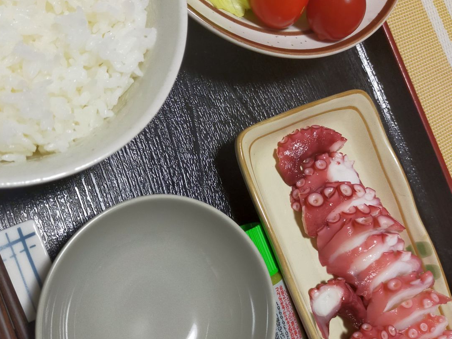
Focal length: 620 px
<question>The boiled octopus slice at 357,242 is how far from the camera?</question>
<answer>11.2 in</answer>
